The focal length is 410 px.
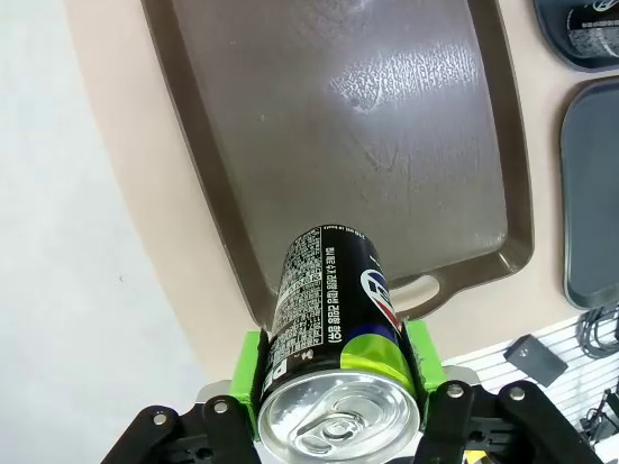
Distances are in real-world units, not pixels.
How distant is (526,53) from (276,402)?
0.36 meters

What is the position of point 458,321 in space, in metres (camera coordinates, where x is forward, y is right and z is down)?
(0.424, 0.165, 0.100)

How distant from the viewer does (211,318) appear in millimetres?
423

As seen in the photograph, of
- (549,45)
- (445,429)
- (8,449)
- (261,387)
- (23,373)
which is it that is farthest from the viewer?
(8,449)

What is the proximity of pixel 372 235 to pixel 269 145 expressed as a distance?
0.415ft

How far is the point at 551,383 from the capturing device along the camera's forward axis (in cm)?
64.2

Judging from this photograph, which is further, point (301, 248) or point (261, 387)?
point (301, 248)

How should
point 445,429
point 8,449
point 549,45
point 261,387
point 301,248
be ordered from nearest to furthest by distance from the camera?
point 445,429 < point 261,387 < point 301,248 < point 549,45 < point 8,449

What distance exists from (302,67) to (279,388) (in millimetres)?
278

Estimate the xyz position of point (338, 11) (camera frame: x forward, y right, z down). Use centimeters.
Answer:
(30.4, 2.5, -18.2)

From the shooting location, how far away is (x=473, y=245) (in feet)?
1.26

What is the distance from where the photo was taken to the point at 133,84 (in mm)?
329

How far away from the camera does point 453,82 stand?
1.066 feet

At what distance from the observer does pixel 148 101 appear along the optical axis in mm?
335

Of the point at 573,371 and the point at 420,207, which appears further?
the point at 573,371

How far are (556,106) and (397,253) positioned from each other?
21.8 cm

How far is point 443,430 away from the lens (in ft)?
0.30

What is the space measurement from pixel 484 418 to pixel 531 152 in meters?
0.33

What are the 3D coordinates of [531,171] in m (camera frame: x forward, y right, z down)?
(0.357, 0.218, -0.059)

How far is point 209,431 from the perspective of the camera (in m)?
0.10

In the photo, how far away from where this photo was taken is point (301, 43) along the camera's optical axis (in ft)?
1.03

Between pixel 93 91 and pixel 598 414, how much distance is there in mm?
990

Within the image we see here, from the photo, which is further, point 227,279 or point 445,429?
point 227,279
